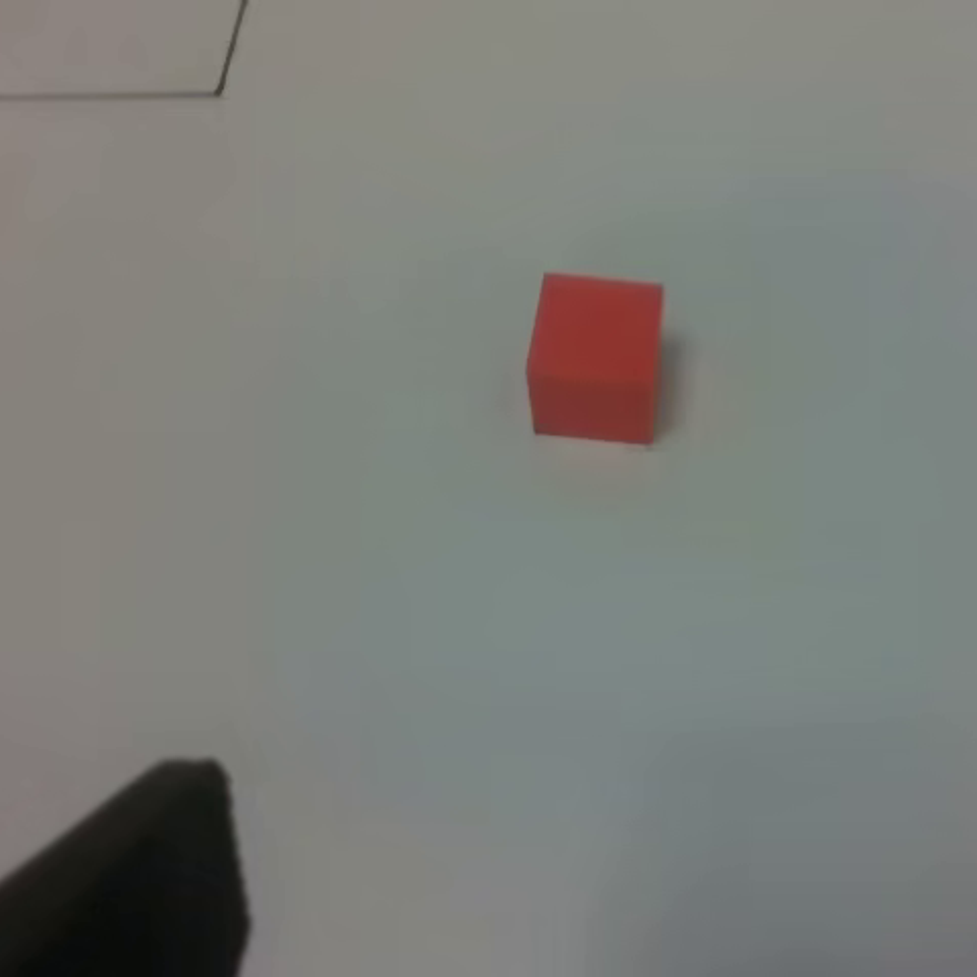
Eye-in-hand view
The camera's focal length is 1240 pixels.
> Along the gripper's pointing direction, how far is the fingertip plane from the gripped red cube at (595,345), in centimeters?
26.5 cm.
